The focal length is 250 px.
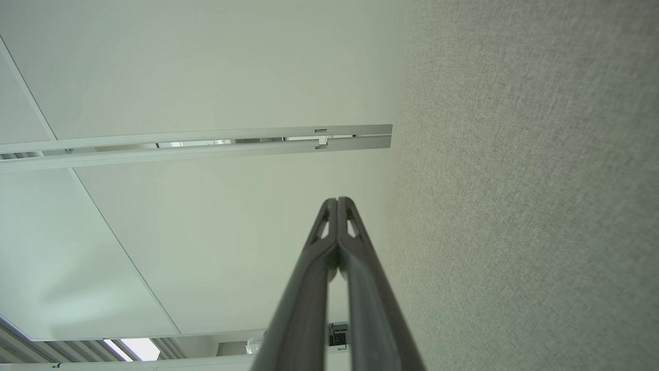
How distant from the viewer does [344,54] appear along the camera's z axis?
0.642 meters

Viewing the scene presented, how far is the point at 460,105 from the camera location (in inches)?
8.53

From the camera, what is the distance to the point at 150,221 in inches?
35.21

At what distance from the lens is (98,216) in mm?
853

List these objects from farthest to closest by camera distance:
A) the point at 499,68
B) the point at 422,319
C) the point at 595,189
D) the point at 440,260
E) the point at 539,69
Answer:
the point at 422,319, the point at 440,260, the point at 499,68, the point at 539,69, the point at 595,189

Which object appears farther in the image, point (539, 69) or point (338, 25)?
point (338, 25)

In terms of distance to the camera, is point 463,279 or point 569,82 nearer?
point 569,82

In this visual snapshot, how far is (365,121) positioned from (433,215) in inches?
20.21

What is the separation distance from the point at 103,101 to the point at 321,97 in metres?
0.591

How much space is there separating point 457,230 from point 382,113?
558 millimetres

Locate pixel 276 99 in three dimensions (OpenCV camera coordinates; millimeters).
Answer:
(-142, -234, 694)

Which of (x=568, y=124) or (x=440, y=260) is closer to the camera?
(x=568, y=124)

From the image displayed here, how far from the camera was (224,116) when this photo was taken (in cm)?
71.2

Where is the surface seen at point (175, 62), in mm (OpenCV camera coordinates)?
(-387, -311, 630)

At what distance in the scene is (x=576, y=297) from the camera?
12.8 cm

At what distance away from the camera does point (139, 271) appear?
1025 millimetres

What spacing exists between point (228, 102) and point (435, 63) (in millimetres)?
587

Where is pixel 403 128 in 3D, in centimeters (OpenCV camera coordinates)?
(10.5, -8.1, 36.1)

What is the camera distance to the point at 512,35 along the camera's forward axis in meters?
0.157

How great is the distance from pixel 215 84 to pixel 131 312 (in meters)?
1.159

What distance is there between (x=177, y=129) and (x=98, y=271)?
2.481 feet

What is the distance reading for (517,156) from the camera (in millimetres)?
160

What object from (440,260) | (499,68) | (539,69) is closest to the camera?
(539,69)
